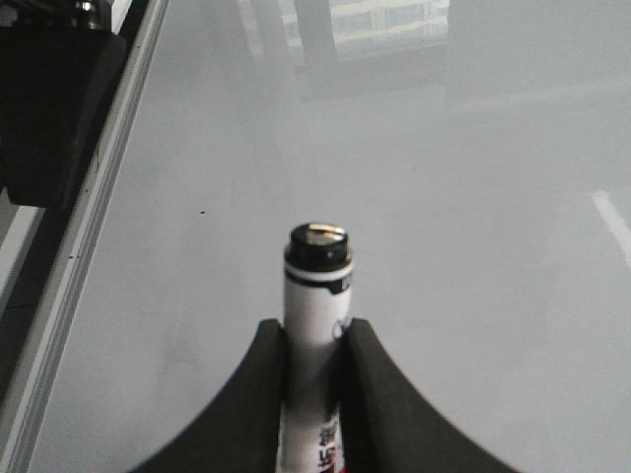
(1) The marker at column 315, row 297: more than 0.2m from the lens or not?
Solution: nope
(2) Along the viewing direction, how far away is the surface at column 498, row 440 (m)?
Solution: 0.184
(3) How far does the surface at column 326, row 373 lie from the point of view of this shot (m)?
Solution: 0.102
(4) which one is more distant the surface at column 464, row 130 or the surface at column 95, row 334
Solution: surface at column 464, row 130
(5) Farther one, the surface at column 545, row 66 or the surface at column 159, row 348?
Solution: surface at column 545, row 66
